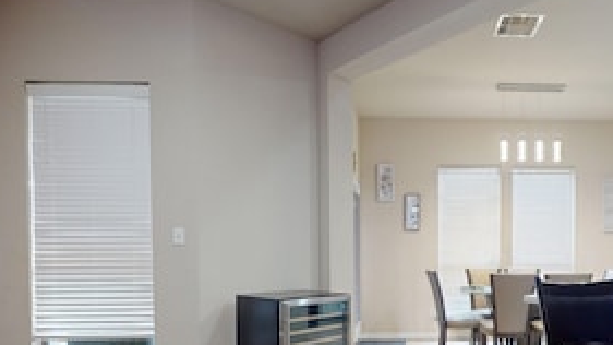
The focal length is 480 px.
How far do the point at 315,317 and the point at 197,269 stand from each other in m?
0.89

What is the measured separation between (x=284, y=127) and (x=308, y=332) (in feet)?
5.48

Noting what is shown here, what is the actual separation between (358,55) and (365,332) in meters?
3.69

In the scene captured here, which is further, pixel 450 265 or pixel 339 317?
pixel 450 265

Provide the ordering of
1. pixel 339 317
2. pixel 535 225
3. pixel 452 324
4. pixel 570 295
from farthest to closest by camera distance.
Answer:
pixel 535 225 > pixel 452 324 > pixel 339 317 > pixel 570 295

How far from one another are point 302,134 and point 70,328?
7.22 ft

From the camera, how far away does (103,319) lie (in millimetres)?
3743

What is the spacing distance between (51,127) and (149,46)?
0.88 metres

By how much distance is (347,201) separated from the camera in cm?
428

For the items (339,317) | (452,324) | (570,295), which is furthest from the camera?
(452,324)

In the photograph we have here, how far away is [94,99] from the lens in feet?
13.1

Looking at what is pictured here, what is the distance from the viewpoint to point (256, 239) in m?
3.90

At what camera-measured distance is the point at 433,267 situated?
6000 millimetres

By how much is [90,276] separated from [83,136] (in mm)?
975

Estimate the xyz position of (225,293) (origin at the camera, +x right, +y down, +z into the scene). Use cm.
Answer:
(-54, 92, 371)

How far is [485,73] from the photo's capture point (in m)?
4.72

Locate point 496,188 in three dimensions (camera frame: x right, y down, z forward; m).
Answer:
(2.58, 0.21, 6.06)

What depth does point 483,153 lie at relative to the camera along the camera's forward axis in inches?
242

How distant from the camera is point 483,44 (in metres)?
4.09

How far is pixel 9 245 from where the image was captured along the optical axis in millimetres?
3886

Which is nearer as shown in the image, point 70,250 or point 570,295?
point 570,295

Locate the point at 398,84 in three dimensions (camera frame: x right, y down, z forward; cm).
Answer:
(104, -90, 521)

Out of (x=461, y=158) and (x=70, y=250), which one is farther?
(x=461, y=158)
